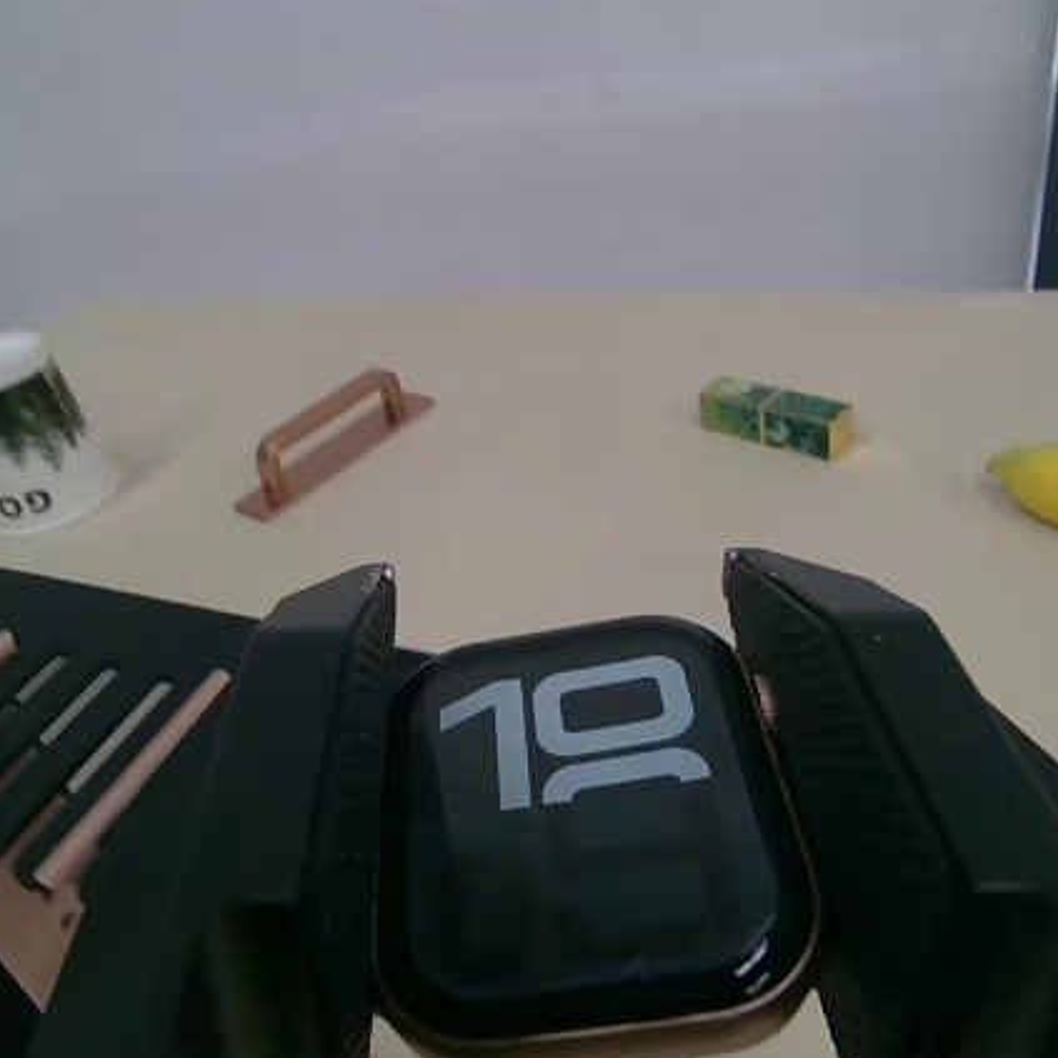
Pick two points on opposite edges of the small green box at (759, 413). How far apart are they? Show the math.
True span ≈ 7.3 cm
Opposite edges: (699, 400), (853, 434)
Span in pixels = √((853 - 699)² + (434 - 400)²) = 158 px
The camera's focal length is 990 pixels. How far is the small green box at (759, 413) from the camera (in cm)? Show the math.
Distance = focal length · true span / span in pixels = 990 · 7.3 / 158 = 45.7 cm
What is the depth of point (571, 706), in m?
0.087
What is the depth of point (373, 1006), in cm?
7.4
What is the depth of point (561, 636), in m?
0.094
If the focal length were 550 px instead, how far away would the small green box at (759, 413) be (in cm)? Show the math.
Distance = focal length · true span / span in pixels = 550 · 7.3 / 158 = 25.4 cm
